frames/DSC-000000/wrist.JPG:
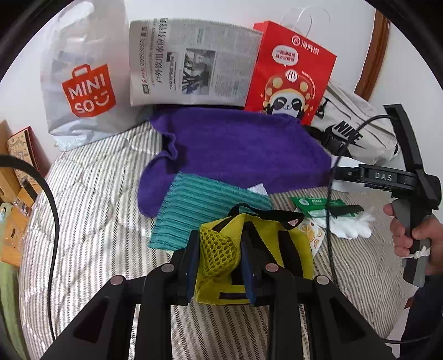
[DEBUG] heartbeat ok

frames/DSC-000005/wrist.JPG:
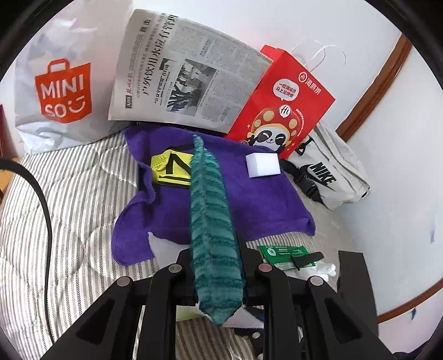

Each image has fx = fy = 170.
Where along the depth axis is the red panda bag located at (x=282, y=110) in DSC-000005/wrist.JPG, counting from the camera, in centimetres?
around 35.1 centimeters
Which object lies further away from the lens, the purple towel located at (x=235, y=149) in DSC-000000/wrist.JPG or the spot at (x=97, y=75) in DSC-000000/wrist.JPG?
the purple towel located at (x=235, y=149) in DSC-000000/wrist.JPG
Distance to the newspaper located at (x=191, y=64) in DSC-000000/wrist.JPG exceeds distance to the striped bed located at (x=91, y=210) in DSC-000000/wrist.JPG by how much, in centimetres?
around 8.5 centimeters
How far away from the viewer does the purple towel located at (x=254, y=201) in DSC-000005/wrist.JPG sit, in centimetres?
around 33.1 centimeters
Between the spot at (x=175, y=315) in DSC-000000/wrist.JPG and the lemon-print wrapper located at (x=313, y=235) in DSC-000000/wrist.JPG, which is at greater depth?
the lemon-print wrapper located at (x=313, y=235) in DSC-000000/wrist.JPG
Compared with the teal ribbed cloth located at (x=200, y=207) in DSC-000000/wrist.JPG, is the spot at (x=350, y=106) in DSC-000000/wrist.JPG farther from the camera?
yes
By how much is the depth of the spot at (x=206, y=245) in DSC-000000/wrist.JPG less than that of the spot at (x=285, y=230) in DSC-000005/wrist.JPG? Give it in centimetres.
19.8 centimeters
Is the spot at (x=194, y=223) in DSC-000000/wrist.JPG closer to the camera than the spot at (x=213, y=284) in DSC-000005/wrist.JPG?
no
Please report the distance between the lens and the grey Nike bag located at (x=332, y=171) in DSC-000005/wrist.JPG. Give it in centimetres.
around 44.1 centimeters
